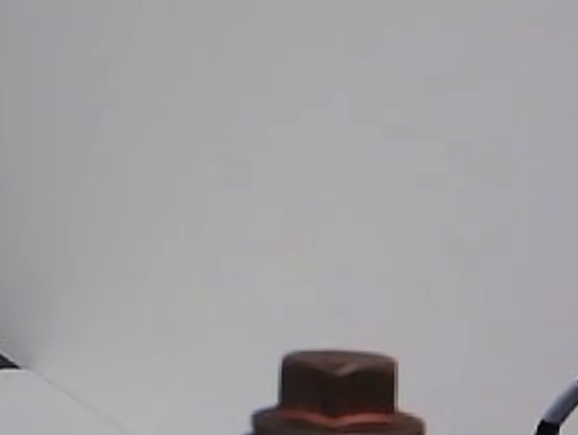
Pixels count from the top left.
The camera sees the copper-coloured bolt seen at (338, 395) at a depth of 110 mm.
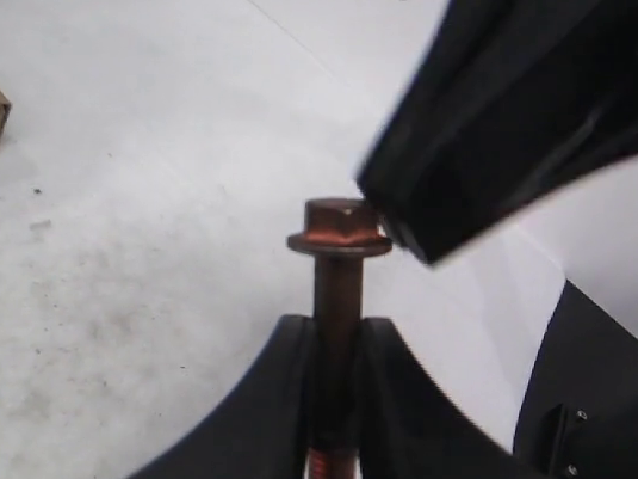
The camera sees the copper-coloured bolt seen at (339, 281) at a depth of 110 mm.
